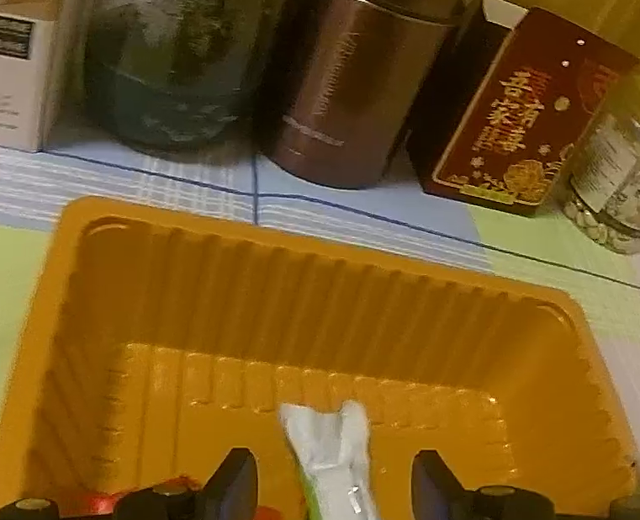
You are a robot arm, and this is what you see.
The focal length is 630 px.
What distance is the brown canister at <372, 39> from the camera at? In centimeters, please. 38.0 cm, roughly.
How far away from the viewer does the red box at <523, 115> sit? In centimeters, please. Its depth is about 43.6 cm.
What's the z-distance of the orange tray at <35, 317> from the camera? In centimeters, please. 21.4 cm.
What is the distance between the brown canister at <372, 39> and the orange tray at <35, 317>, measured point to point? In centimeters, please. About 26.8 cm, straight-line.
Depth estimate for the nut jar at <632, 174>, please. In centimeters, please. Looks like 48.4 cm.
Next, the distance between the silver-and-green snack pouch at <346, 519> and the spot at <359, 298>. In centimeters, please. roughly 10.9 cm
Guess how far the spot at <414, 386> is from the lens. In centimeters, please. Roughly 33.6 cm from the viewpoint.
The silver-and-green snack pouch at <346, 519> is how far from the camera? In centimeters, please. Roughly 23.9 cm from the viewpoint.
